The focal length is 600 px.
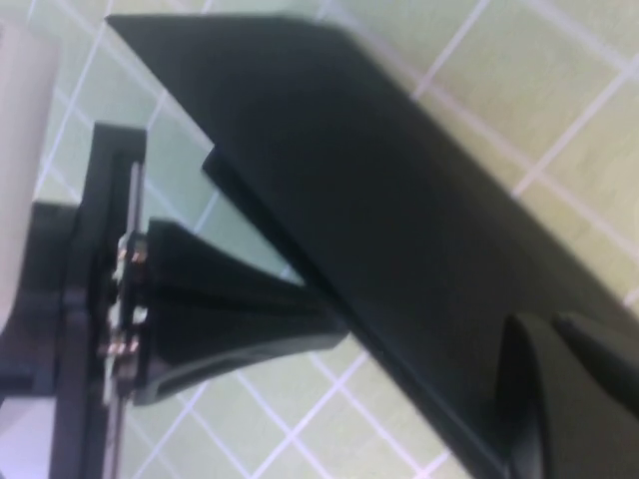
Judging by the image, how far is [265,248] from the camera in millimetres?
259

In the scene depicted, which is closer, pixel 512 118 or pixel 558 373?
pixel 558 373

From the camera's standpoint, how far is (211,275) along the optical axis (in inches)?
7.81

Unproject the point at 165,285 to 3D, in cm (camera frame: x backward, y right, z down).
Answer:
(-19.1, -4.8, 1.1)

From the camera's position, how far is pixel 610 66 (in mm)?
179

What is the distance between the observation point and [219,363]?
0.201 metres

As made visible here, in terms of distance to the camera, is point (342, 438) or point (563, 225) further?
point (342, 438)

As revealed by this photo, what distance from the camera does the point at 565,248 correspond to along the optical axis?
0.635ft

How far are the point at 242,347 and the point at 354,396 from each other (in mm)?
76

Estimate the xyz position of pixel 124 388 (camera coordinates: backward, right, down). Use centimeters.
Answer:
(-18.7, -5.9, 4.2)

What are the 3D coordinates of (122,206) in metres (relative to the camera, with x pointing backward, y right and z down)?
(-0.205, -0.066, -0.016)

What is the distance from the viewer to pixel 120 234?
0.645 feet

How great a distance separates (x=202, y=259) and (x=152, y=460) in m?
0.180

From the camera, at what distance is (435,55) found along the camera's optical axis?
0.204 metres

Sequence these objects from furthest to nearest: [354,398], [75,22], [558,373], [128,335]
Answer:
[75,22] → [354,398] → [128,335] → [558,373]

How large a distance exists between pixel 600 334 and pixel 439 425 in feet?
0.331

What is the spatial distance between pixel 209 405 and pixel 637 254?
0.203 m

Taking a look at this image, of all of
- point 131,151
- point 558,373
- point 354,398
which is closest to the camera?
point 558,373

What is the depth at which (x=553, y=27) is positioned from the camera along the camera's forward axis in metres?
0.184

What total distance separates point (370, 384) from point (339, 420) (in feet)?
0.081

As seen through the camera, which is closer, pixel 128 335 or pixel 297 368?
pixel 128 335

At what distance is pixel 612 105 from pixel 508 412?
4.44 inches

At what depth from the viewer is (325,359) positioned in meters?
0.256
